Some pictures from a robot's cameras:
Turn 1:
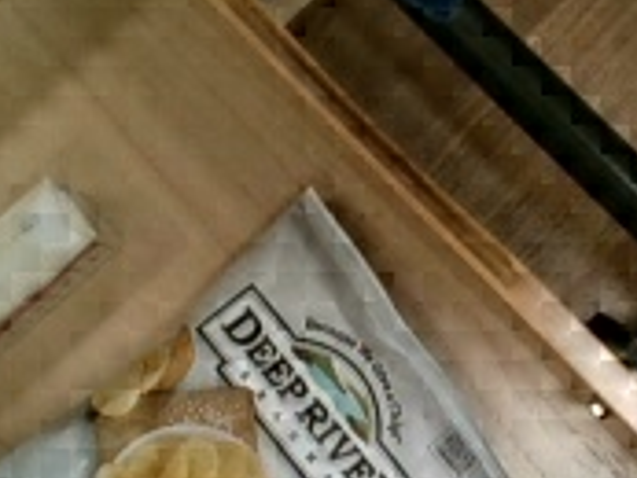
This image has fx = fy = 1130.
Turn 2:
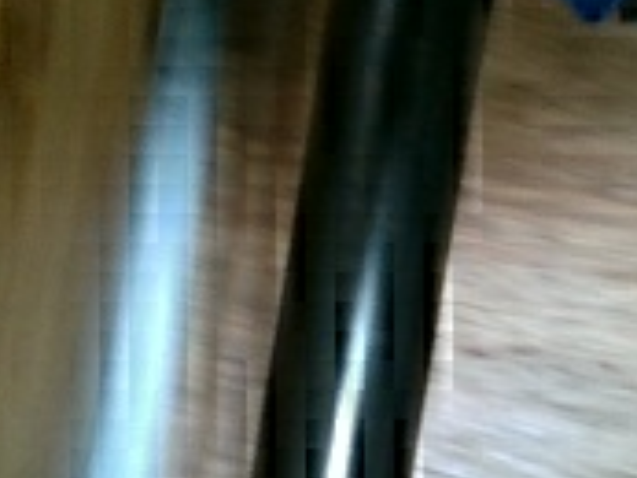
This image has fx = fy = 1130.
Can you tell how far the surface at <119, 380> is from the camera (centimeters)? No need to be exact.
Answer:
~22 centimetres
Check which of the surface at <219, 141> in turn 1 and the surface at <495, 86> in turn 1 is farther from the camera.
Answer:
the surface at <219, 141> in turn 1
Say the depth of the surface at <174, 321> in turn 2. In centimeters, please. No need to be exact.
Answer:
~22 centimetres
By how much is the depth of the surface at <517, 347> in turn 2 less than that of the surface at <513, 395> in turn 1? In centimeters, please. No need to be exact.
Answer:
21 centimetres
